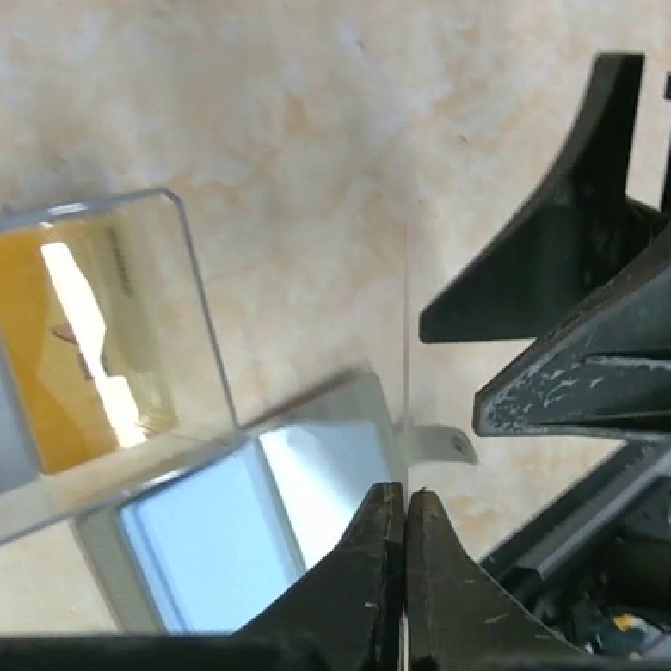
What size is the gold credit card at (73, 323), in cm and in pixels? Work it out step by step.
Real size ~ 8.7 cm
Edge pixels: (41, 226), (116, 449)
Size in pixels = sqrt((116 - 41)**2 + (449 - 226)**2) = 235 px
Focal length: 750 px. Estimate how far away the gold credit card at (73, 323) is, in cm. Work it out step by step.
Depth = focal length * real size / size in pixels = 750 * 8.7 / 235 = 27.8 cm
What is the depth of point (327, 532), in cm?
37.8
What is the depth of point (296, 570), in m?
0.362
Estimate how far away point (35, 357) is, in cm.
26.2
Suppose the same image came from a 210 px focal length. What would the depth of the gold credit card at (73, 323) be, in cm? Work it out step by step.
Depth = focal length * real size / size in pixels = 210 * 8.7 / 235 = 7.8 cm
